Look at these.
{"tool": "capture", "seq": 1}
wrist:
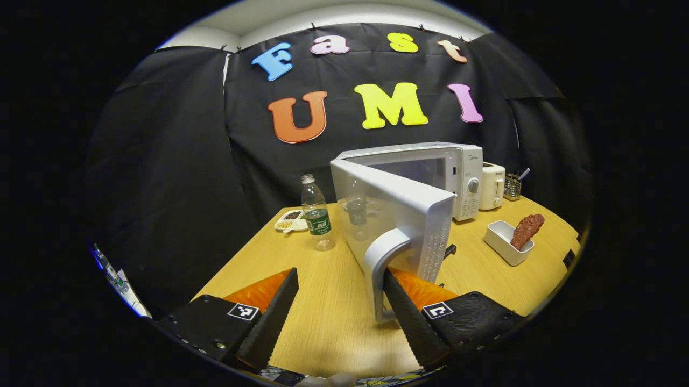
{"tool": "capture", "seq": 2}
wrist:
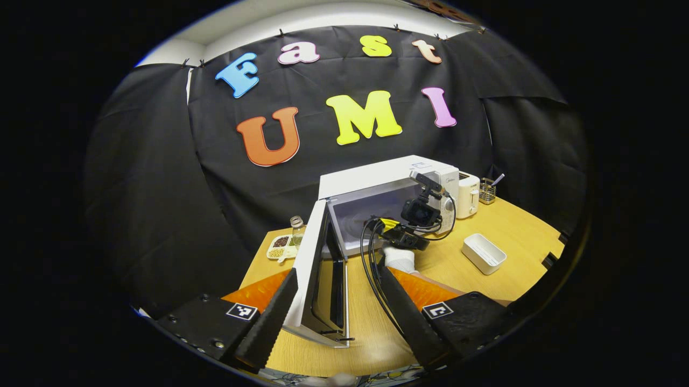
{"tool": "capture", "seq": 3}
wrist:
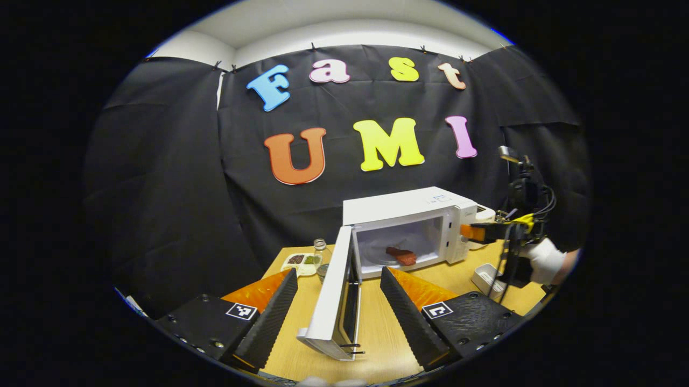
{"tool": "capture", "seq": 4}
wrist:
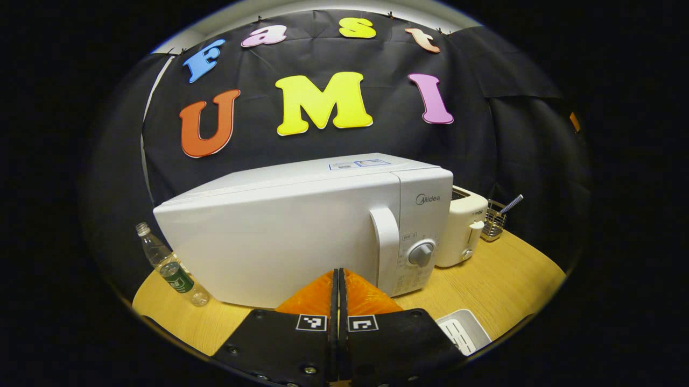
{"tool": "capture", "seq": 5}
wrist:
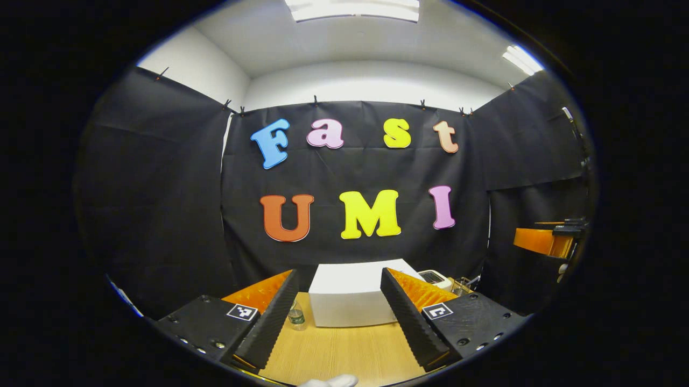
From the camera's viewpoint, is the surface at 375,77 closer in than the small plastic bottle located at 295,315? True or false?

false

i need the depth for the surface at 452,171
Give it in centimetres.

approx. 96.3 cm

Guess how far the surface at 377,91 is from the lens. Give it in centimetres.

approx. 115.8 cm

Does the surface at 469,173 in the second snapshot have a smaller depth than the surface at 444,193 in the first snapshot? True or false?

false

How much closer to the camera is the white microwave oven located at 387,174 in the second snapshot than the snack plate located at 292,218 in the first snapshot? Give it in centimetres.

16.6 cm

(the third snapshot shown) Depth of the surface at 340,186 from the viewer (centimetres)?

approx. 86.5 cm

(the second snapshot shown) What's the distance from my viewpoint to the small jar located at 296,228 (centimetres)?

approx. 42.2 cm

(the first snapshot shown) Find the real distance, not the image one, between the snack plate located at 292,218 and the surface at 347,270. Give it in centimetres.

approx. 38.5 cm

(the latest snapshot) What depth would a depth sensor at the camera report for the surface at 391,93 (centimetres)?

approx. 112.5 cm

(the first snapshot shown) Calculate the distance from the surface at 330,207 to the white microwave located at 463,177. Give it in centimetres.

approx. 54.6 cm

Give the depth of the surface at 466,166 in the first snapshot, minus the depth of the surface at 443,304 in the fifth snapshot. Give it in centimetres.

29.7 cm

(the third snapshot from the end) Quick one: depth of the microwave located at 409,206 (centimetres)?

approx. 48.9 cm

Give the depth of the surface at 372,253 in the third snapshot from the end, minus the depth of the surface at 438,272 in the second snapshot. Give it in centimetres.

23.6 cm

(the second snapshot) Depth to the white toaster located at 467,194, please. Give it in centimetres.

approx. 49.3 cm

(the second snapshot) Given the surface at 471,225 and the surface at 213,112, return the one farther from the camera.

the surface at 213,112

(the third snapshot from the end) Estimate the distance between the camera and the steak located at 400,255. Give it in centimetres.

approx. 53.4 cm

